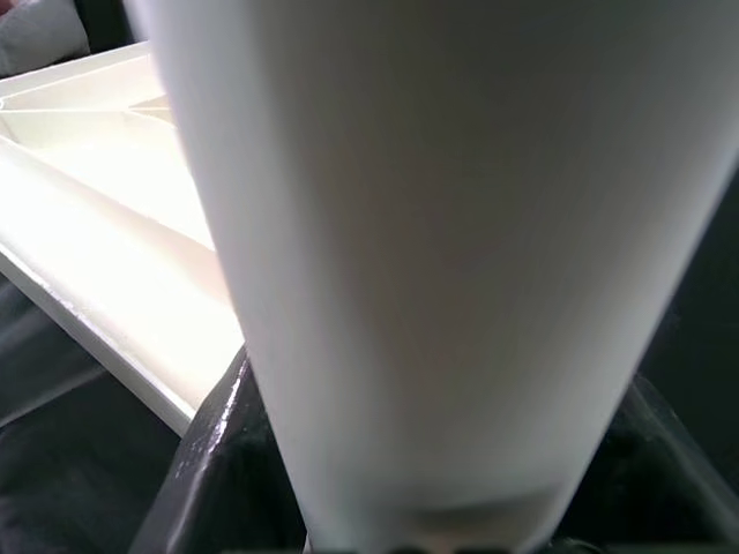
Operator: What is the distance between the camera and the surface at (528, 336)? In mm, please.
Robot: 56
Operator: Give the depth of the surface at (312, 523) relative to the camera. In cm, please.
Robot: 6.5
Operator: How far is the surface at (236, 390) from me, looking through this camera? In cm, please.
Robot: 6.6
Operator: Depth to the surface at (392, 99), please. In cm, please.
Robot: 4.4
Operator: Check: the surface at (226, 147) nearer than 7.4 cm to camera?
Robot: yes
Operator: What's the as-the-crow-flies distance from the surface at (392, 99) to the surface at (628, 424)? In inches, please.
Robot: 2.0
